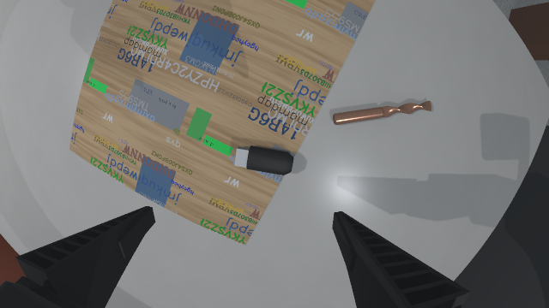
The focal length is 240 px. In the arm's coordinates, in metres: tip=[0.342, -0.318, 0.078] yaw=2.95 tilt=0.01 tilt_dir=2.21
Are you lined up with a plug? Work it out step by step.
Plug: pixel (264, 160)
Spot straight below the gripper: (256, 155)
Gap right in the picture: about 0.007 m
Gap up in the picture: about -0.005 m
Picture right, in the arm's axes = (cos(yaw), sin(yaw)) = (cos(2.95), sin(2.95)) = (-0.982, 0.190)
Picture up, in the arm's axes = (-sin(yaw), cos(yaw)) = (-0.190, -0.982)
Move = gap right * picture right + gap up * picture up = 0.007 * (-0.982, 0.190) + (-0.005) * (-0.190, -0.982) = (-0.006, 0.006) m
Target = tip + move = (0.342, -0.318) + (-0.006, 0.006) = (0.336, -0.312) m
Length of the move = sqrt((-0.006)^2 + 0.006^2) = 0.008 m
Lined up (within 0.02 m)? 0.008 < 0.02, so yes
